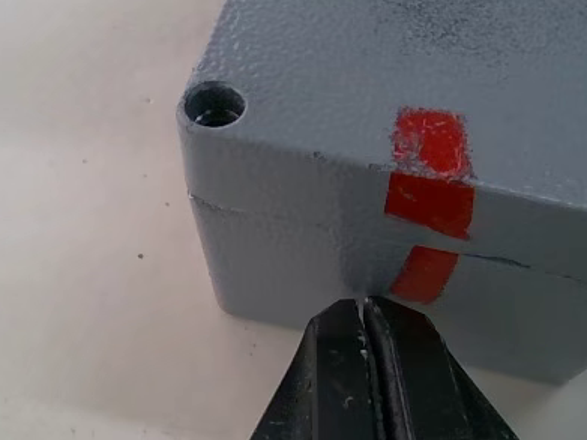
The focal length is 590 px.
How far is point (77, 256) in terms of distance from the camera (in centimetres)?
12.5

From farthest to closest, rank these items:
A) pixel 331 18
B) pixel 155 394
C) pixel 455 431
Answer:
pixel 155 394
pixel 331 18
pixel 455 431

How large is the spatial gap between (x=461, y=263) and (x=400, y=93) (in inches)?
0.98

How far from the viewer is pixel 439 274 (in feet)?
0.28

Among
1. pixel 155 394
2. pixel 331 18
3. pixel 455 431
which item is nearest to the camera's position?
pixel 455 431

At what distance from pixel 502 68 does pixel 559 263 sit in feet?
0.09

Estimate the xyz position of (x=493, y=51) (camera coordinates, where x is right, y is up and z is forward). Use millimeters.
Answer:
(27, 23, 82)

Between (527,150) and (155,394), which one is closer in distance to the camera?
(527,150)

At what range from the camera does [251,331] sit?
11.6 cm

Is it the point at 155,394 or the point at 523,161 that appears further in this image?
the point at 155,394

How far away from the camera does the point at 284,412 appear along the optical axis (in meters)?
0.07

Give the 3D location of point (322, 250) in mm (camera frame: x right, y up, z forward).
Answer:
(4, -5, 87)

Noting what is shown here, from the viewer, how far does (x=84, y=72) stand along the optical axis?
0.15m

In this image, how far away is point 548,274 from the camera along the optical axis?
8.0cm

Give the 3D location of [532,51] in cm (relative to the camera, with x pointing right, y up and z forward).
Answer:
(3.3, 2.3, 8.3)

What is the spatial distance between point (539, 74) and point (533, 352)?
1.84 inches

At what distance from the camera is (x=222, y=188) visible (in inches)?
3.16

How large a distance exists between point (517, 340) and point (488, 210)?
0.04 meters

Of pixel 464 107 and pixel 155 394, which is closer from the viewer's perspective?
pixel 464 107

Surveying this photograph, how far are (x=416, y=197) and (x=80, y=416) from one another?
7.6 cm

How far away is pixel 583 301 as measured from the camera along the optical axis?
83mm

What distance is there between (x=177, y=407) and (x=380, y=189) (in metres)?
0.06

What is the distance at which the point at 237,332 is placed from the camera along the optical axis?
0.12 meters
